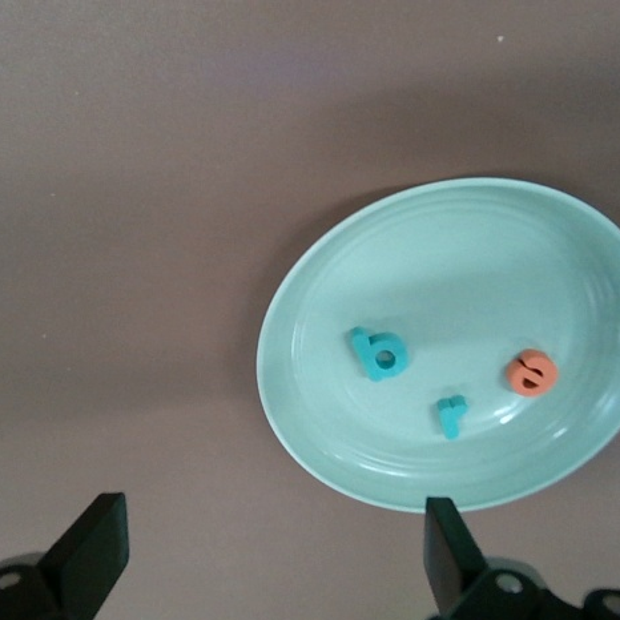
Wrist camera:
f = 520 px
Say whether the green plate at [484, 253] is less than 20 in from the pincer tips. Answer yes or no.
Yes.

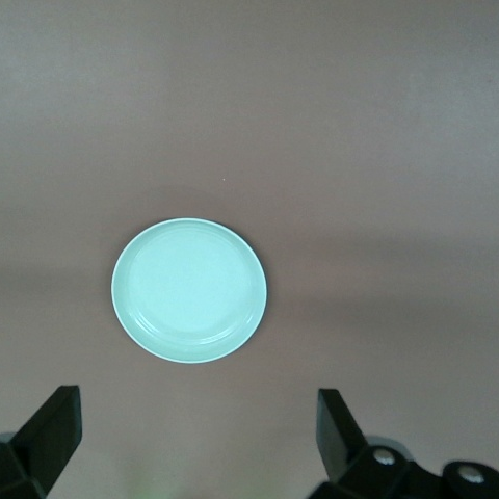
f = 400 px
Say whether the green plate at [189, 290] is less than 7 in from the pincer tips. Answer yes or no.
No.

